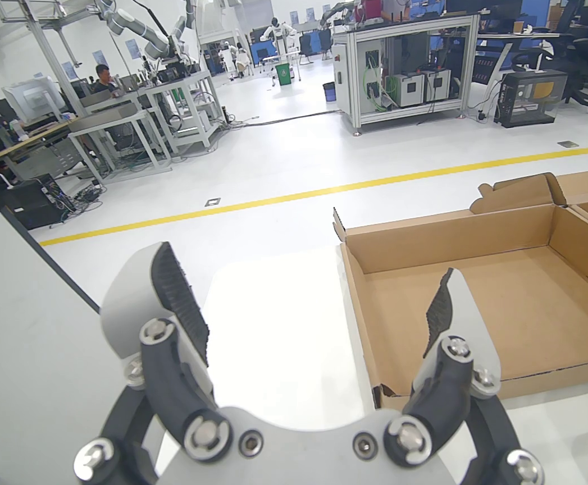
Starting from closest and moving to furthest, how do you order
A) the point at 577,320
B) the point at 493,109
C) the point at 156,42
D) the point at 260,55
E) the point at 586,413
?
the point at 586,413 < the point at 577,320 < the point at 493,109 < the point at 156,42 < the point at 260,55

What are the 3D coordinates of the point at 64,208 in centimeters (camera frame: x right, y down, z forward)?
(-226.0, -33.7, 265.3)

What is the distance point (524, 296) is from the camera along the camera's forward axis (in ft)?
1.042

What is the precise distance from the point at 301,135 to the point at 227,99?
10.815 feet

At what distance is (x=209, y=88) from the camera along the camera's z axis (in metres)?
4.412

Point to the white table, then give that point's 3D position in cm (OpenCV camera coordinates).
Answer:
(277, 322), at (-2.4, 11.4, 37.9)

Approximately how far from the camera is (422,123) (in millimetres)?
2810

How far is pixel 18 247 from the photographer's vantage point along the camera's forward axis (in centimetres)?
42.9

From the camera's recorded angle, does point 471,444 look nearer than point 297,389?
Yes

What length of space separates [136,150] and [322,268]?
4165 mm

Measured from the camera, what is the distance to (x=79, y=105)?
3387 millimetres

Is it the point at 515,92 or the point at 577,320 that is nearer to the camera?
the point at 577,320

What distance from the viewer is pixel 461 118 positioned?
8.991 ft

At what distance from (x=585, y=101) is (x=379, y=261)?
3855 mm

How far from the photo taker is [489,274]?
0.360 m

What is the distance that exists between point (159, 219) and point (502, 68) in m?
3.604

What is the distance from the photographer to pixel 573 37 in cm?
237.6

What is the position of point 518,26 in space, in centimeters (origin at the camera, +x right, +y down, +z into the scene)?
(196.6, -191.4, 215.9)
